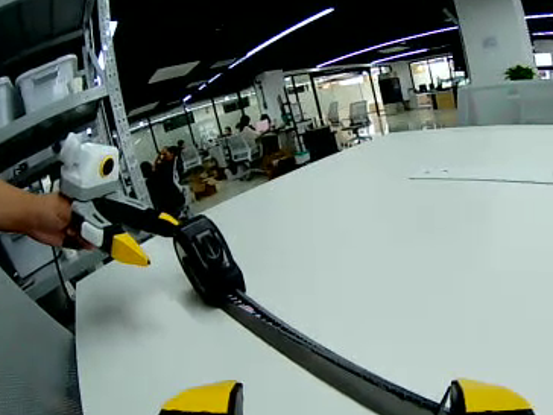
Pixel (99, 167) — depth? Round it. Write numbers in words. Thirty-six centimetres
Compute the norm of the vector from pixel (189, 313) to pixel (406, 342). Round it. Write numbers in words. Twenty-three centimetres
Tell me whether pixel (341, 57) is closer to the camera than pixel (189, 313). Write 1 for yes and 0 for no. 0
